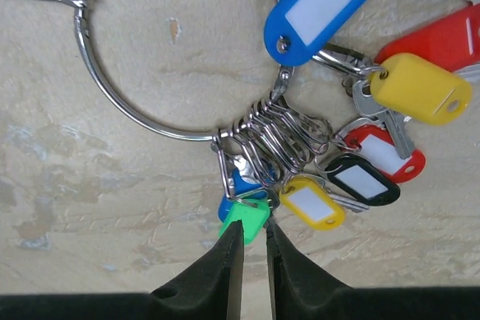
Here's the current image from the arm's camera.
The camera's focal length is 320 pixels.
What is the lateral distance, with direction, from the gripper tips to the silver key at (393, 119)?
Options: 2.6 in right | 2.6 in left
2.6 in right
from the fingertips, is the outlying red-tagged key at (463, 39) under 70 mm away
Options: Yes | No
No
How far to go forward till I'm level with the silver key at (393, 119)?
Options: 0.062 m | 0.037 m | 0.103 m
0.037 m
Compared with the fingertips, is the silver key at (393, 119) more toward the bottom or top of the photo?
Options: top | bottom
top
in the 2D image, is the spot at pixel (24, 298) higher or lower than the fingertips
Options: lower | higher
lower
